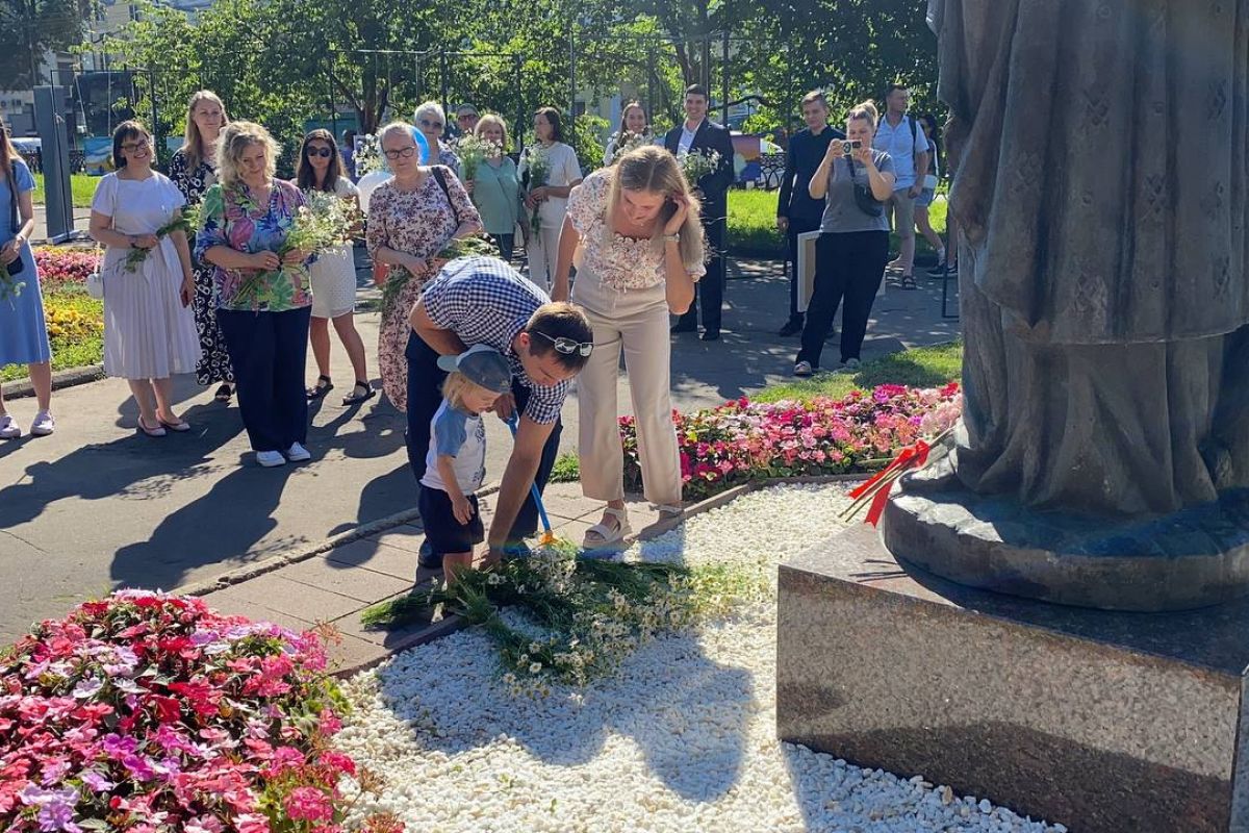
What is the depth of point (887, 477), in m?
4.04
